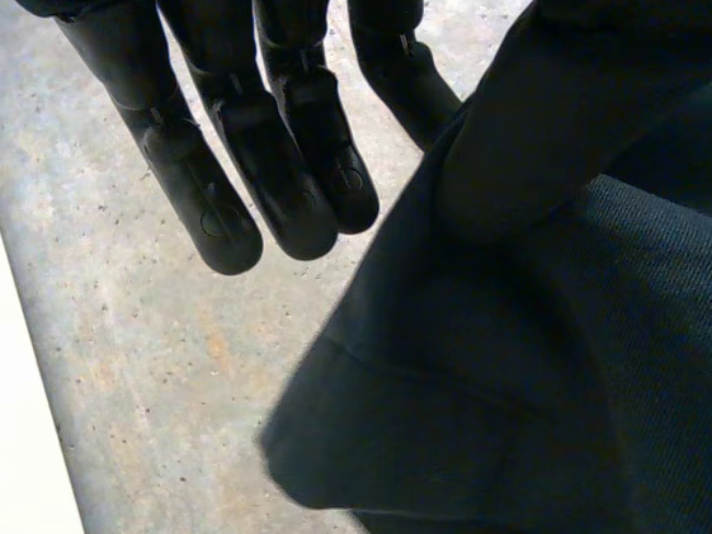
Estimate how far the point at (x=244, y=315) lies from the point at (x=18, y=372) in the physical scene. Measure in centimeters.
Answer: 29.1cm.
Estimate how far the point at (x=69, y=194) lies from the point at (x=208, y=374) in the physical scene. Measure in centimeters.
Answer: 34.5cm.
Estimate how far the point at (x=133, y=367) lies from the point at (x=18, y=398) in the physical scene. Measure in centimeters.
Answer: 13.7cm.
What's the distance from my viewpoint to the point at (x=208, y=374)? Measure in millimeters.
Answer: 603mm.
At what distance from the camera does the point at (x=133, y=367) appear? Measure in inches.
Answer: 24.5in.
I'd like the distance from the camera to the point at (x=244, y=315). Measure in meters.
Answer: 0.615m.
